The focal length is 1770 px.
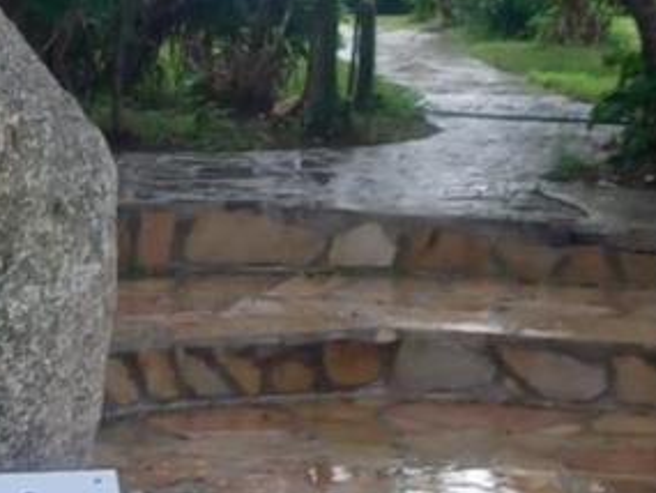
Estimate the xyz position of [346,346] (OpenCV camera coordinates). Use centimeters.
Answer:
(6, 31, 545)

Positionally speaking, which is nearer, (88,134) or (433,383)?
(88,134)

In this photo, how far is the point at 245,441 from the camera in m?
4.94

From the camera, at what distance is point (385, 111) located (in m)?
9.89

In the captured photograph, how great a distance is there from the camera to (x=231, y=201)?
21.1ft

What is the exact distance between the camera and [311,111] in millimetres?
8932

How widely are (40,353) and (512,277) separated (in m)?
3.35

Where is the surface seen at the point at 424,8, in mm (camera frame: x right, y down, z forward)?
(1138, -2811, 21068)

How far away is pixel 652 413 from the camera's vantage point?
210 inches

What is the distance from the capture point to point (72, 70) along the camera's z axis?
874 cm

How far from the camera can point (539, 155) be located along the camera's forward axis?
8.49 m

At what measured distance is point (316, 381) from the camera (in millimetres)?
5435

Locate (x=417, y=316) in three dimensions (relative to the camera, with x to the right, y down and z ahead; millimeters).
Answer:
(287, 225, 5688)

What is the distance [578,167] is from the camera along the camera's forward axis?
310 inches

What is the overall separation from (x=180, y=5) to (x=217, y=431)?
14.8ft

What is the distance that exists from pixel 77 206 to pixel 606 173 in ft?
15.7

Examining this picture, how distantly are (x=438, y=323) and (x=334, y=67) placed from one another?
3709 millimetres

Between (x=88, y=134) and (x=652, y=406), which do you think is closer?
(x=88, y=134)

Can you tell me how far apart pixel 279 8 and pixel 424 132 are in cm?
101

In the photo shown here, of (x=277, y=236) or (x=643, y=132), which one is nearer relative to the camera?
(x=277, y=236)

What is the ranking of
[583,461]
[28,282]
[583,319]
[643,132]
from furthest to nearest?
[643,132]
[583,319]
[583,461]
[28,282]

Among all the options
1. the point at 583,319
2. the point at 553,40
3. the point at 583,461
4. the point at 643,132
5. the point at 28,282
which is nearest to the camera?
the point at 28,282

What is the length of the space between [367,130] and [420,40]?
921 centimetres
